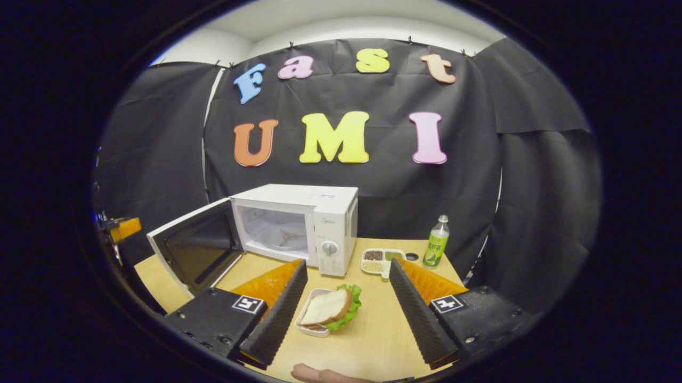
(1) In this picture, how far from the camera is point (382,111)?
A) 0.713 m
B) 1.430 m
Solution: A
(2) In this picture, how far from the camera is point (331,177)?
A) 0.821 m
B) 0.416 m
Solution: A
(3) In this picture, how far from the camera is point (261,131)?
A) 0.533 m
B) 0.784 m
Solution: B
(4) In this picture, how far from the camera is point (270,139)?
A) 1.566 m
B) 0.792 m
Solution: B
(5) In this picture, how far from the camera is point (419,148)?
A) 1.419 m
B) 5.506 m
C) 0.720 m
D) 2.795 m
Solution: C
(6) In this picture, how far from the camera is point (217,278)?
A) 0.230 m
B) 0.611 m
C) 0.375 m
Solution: C
